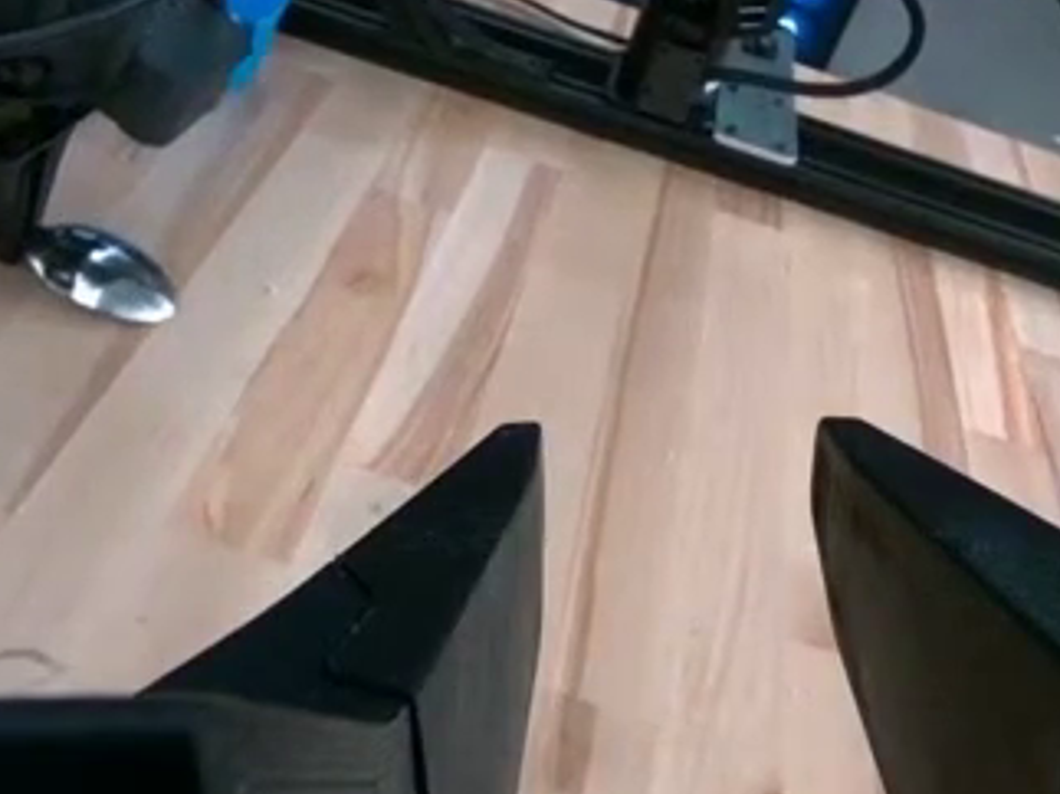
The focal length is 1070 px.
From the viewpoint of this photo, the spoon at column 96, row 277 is 42 cm away.
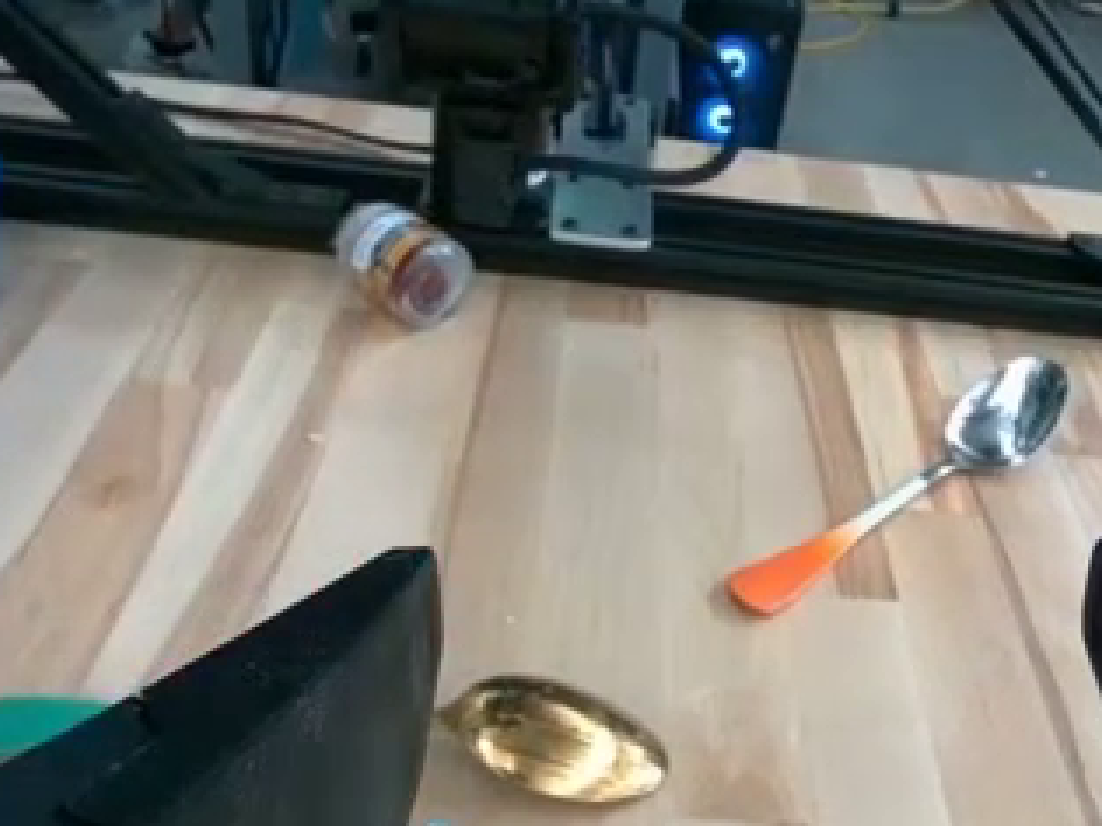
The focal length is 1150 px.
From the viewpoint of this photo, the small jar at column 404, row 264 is 50 cm away.
